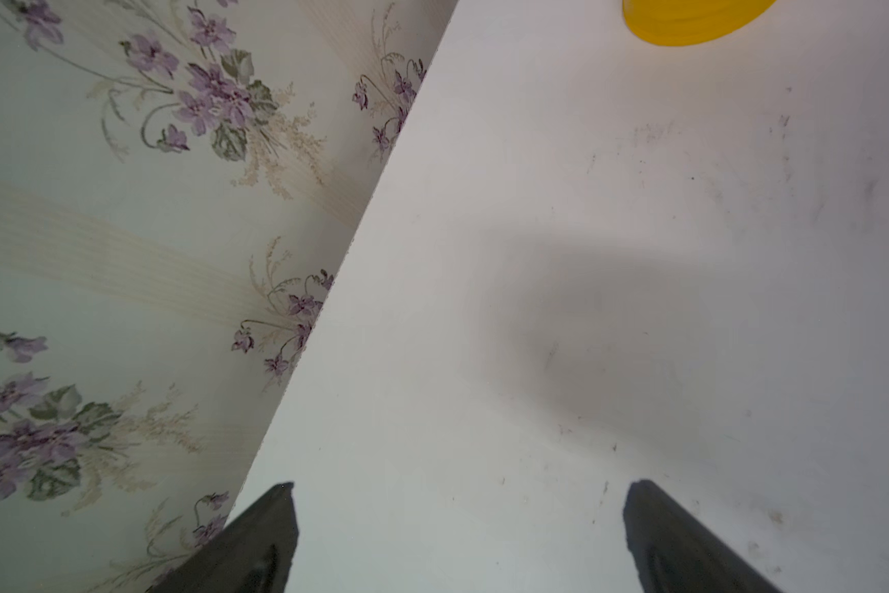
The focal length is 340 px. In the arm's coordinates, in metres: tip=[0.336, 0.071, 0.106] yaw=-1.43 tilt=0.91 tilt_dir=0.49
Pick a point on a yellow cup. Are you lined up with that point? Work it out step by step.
Yellow cup: at (691, 21)
Where the gripper would land if lowered vertically: (543, 471)
Offset right in the picture ≈ 0.111 m
Offset up in the picture ≈ 0.230 m
Picture right, in the arm's axes = (cos(yaw), sin(yaw)) = (cos(-1.43), sin(-1.43)) = (0.140, -0.990)
Picture up, in the arm's axes = (-sin(yaw), cos(yaw)) = (0.990, 0.140)
Move = offset right * picture right + offset up * picture up = 0.111 * (0.140, -0.990) + 0.230 * (0.990, 0.140) = (0.243, -0.078) m
Target = tip + move = (0.336, 0.071) + (0.243, -0.078) = (0.579, -0.007) m
Distance to move = sqrt(0.243^2 + (-0.078)^2) = 0.255 m
Lined up (within 0.02 m)? 0.255 >= 0.02, so no
